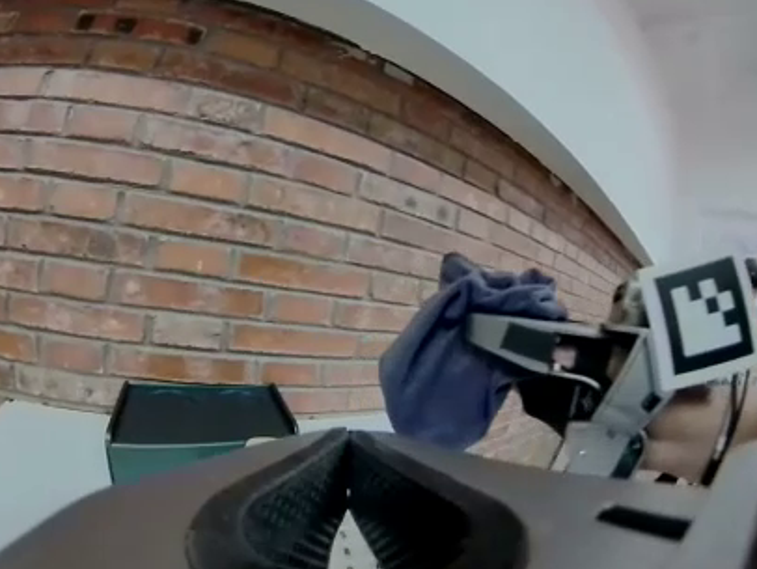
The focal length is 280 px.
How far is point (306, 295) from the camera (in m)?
0.481
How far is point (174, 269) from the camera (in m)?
0.387
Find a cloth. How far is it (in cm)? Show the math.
Location: (446, 388)
Opposite edges: (413, 317), (513, 379)
Size in pixels = sqrt((513 - 413)**2 + (379 - 317)**2) = 118 px
Actual size ~ 8.9 cm
Distance from the camera = focal length * actual size / size in pixels = 280 * 8.9 / 118 = 21.1 cm
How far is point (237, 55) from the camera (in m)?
0.358
